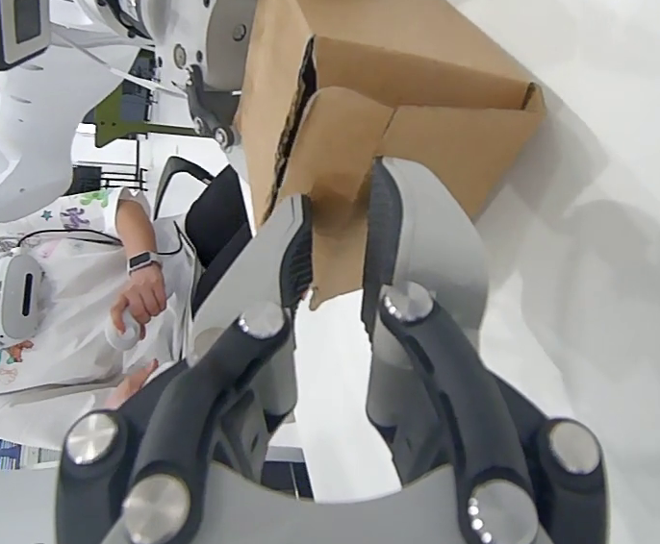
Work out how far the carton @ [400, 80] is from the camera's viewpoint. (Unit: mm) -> Close to 124mm.
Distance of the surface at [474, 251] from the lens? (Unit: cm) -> Close to 9.6cm.
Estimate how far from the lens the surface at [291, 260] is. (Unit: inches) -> About 4.3in.
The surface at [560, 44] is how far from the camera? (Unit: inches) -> About 5.4in.
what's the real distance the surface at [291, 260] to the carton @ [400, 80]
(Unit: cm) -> It's about 6.1cm.
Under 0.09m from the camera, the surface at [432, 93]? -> No
